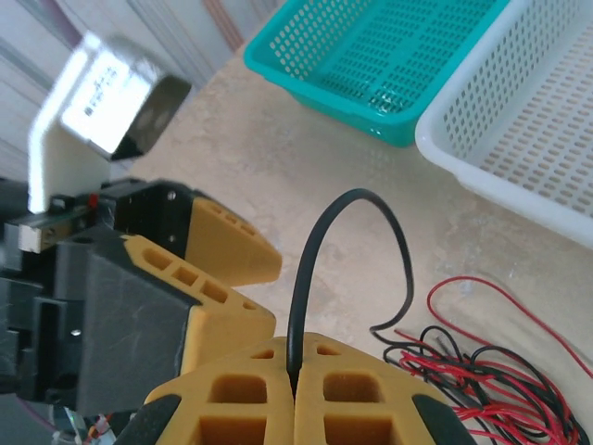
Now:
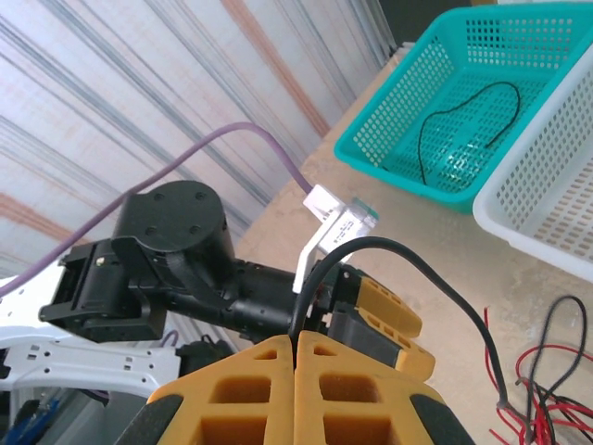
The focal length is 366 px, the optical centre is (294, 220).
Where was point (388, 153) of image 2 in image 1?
[312, 70]
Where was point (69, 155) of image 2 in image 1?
out of view
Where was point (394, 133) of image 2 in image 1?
[320, 46]
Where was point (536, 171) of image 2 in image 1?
[487, 95]
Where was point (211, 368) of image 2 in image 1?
on the gripper
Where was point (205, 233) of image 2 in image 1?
moved
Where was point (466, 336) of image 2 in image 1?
[393, 291]
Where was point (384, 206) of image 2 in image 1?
[304, 135]
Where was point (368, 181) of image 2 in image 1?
[286, 104]
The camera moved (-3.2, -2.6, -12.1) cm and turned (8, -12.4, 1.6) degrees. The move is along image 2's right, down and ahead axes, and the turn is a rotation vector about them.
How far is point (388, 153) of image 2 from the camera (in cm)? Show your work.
Match in image 1: (312, 70)
Lens distortion: small
Corrected for the turn = (312, 70) rotated by (-8, 12.4, -1.6) degrees = (387, 122)
Parallax in y = 122 - 153 = -31 px
Pixels from centre = 122 - 220 = -98 px
Depth = (focal length * move down - pixels from centre * move ahead) / parallax = (366 * (-2.6) - (-98) * (-12.1)) / (-31) = (-951.6 - 1185.8) / (-31) = -2137.4 / (-31) = 68.9 cm
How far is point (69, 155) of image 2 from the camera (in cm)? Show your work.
Match in image 1: out of view, so can't triangulate
Depth ≈ 61.8 cm
